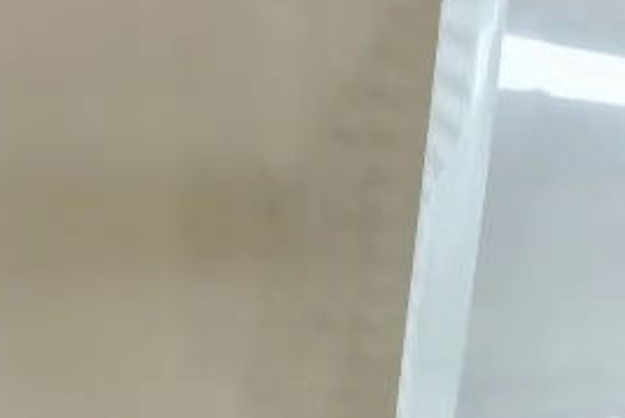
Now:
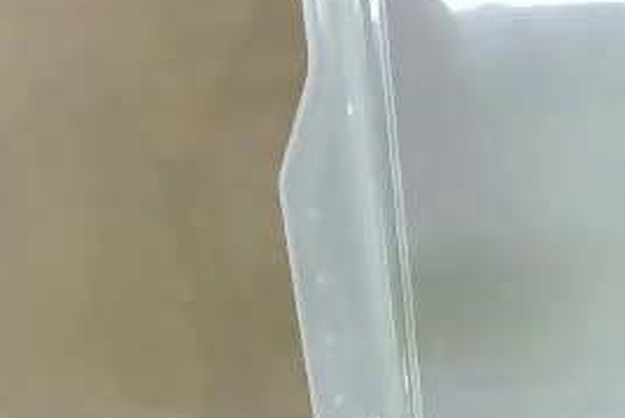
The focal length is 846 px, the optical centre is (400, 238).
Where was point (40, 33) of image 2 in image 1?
[193, 52]
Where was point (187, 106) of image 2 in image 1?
[296, 132]
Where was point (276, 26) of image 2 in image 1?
[376, 85]
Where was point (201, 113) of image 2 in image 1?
[305, 139]
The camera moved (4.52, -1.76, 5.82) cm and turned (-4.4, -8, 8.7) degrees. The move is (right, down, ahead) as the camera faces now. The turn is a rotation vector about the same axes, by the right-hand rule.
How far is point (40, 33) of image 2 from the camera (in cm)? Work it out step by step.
Same point in image 1: (193, 52)
Lens distortion: too large to triangulate
Depth ≈ 17.2 cm
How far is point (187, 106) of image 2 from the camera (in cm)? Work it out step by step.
Same point in image 1: (296, 132)
Lens distortion: small
With the camera's turn undone = (296, 132) rotated by (4.4, 8, -8.7) degrees = (394, 75)
Shift in x = 394 − 187 = 207 px
Pixels from centre = 394 − 400 = -6 px
Depth = (focal length × move right − pixels from centre × move ahead) ÷ shift = (846 × 4.52 − (-6) × 5.82) ÷ 207 = (3823.92 − (-34.92)) ÷ 207 = 3858.84 ÷ 207 = 18.6 cm
